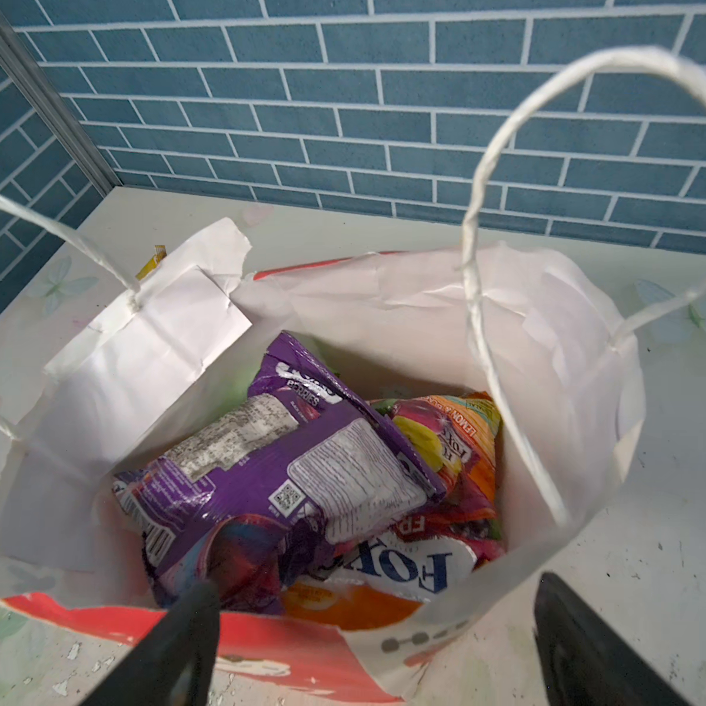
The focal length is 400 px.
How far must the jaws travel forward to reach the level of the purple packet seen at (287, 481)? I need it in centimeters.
about 7.8 cm
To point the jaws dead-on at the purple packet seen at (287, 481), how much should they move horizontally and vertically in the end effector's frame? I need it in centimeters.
left 3.5 cm and down 3.5 cm
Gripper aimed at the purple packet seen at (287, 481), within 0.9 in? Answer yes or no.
no
